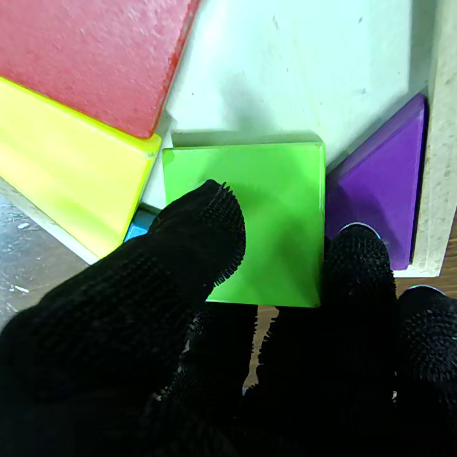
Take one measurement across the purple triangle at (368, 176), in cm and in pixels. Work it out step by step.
True size ≈ 2.5 cm
Edges: (331, 172), (421, 183)
Size in pixels = √((421 − 331)² + (183 − 172)²) = 91 px
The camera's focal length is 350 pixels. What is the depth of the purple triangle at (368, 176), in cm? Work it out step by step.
Distance from the camera = focal length × true size / size in pixels = 350 × 2.5 / 91 = 9.6 cm
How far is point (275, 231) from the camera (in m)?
0.109
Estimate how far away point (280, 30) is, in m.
0.071
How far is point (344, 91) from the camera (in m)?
0.081
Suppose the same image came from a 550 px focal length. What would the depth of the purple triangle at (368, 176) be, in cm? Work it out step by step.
Distance from the camera = focal length × true size / size in pixels = 550 × 2.5 / 91 = 15.1 cm
